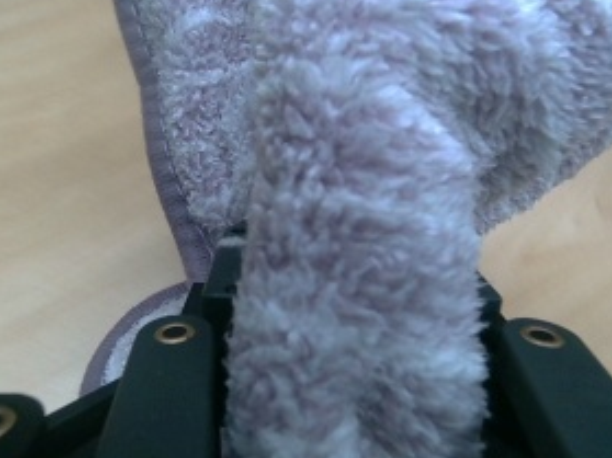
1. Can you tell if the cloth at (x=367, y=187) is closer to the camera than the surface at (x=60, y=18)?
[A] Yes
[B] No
[A] Yes
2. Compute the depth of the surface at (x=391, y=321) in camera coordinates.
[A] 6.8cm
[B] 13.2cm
[A] 6.8cm
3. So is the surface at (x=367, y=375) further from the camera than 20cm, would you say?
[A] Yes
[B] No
[B] No
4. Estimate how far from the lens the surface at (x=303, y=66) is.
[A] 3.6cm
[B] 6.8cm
[B] 6.8cm
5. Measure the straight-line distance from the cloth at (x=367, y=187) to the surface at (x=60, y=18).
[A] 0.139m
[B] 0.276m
[B] 0.276m
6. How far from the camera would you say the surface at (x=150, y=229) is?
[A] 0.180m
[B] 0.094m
[A] 0.180m
